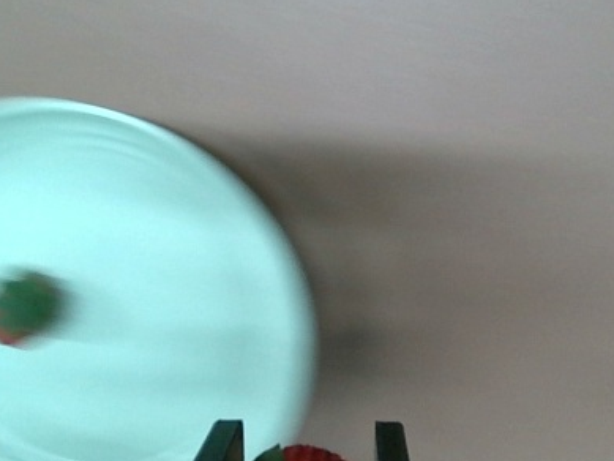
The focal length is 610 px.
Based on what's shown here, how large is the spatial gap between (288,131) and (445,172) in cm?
6.9

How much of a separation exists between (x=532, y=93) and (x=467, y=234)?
0.06m

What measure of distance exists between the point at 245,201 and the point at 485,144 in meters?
0.10

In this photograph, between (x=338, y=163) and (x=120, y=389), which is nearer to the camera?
(x=338, y=163)

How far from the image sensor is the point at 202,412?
11.22 inches

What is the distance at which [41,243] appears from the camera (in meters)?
0.27

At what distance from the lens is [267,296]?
0.26m

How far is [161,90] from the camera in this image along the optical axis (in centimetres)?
25.6

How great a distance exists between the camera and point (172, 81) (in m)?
0.25

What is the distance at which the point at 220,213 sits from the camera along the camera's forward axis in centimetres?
25.5

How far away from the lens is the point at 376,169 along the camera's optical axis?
0.845 feet

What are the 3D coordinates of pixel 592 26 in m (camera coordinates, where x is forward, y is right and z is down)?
(0.235, 0.113, -0.081)

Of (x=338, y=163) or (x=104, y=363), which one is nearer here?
(x=338, y=163)

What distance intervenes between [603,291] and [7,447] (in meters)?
0.28

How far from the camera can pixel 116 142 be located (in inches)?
9.95

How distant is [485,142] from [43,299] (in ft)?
0.65

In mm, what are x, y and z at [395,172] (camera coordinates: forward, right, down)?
(257, 38, -24)

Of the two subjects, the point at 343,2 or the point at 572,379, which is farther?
the point at 572,379

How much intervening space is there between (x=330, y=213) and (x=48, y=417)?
0.542 feet

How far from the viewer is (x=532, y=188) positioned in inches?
10.01

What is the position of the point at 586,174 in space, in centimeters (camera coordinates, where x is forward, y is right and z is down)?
(25.1, 11.8, -2.4)
